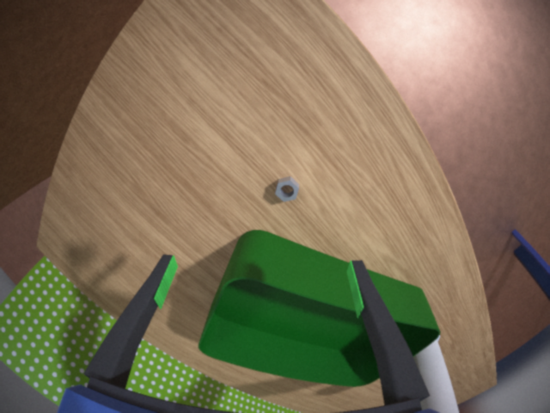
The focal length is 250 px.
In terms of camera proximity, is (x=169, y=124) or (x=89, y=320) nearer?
(x=169, y=124)

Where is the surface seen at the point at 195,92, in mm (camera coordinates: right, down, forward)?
(-69, -99, 195)

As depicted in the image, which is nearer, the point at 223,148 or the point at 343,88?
the point at 343,88

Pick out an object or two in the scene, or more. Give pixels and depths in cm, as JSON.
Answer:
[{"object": "nut", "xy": [284, 194], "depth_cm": 23.1}, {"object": "bin", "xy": [301, 323], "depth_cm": 32.9}]

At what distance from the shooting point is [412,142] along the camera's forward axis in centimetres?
20.0

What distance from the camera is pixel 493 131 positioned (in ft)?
3.021

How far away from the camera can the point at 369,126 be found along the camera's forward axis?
0.650ft

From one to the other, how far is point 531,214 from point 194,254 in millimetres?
2091

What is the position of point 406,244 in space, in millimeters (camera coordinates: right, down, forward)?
(148, 43, 254)

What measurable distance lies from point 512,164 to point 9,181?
2.027m

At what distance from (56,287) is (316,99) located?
2.213 ft

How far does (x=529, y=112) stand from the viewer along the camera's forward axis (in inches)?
32.16

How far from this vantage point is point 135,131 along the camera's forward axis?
215 mm

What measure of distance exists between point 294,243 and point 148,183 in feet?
0.552

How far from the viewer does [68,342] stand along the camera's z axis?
0.373 metres

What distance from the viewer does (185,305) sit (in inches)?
13.27

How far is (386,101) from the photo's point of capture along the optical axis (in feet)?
0.609

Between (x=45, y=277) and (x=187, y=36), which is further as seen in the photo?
(x=45, y=277)
